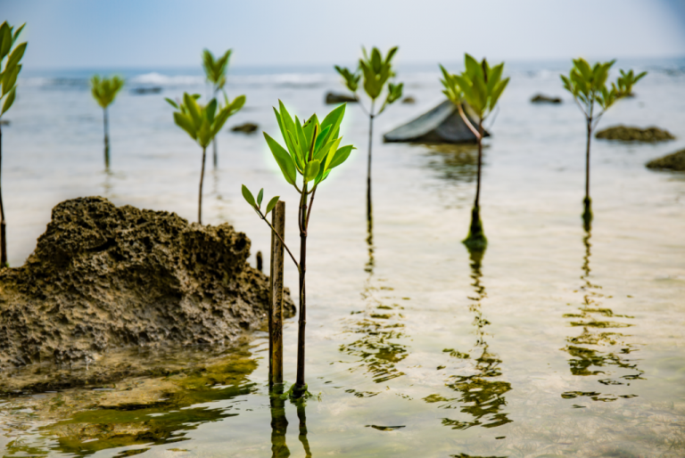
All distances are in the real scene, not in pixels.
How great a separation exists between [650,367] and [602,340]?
1.46 ft

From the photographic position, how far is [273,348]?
10.6 ft

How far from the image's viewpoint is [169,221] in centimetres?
417

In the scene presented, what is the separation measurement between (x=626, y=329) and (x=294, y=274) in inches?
117

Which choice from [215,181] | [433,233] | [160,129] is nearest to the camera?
[433,233]

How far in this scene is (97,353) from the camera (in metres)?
3.79

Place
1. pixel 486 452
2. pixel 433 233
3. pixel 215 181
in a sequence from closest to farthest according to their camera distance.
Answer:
pixel 486 452 → pixel 433 233 → pixel 215 181

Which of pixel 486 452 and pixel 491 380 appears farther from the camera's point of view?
pixel 491 380

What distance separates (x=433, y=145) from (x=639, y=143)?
561cm

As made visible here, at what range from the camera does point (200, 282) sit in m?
4.27

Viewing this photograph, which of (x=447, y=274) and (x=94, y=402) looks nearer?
(x=94, y=402)

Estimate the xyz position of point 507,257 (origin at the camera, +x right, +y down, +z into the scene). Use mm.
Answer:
(1732, 294, 6219)

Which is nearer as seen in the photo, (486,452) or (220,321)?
(486,452)

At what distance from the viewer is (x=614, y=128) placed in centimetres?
1731

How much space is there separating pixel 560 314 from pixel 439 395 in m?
1.69

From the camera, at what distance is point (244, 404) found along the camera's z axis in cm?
321

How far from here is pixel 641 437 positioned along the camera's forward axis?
2.81 meters

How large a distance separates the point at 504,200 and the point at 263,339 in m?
6.21

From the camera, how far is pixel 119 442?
109 inches

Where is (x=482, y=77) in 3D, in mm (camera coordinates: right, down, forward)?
(1368, -1473, 5785)

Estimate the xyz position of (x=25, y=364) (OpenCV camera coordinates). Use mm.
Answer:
(-1935, 830, 3625)

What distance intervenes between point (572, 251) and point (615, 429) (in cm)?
369

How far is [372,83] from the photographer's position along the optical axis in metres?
7.43
